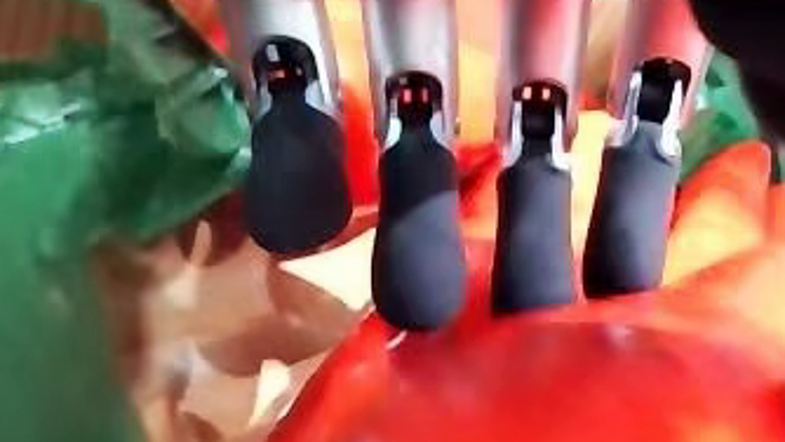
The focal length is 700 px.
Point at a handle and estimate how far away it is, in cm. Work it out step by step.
Location: (628, 219)
Endpoints: (596, 205), (670, 217)
Span in pixels = sqrt((670 - 596)^2 + (217 - 205)^2) = 75 px
Real span: about 1.4 cm
Distance = focal length * real span / span in pixels = 700 * 1.4 / 75 = 13.1 cm
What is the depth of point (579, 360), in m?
0.092
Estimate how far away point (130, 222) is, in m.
0.160
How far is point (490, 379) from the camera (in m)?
0.087
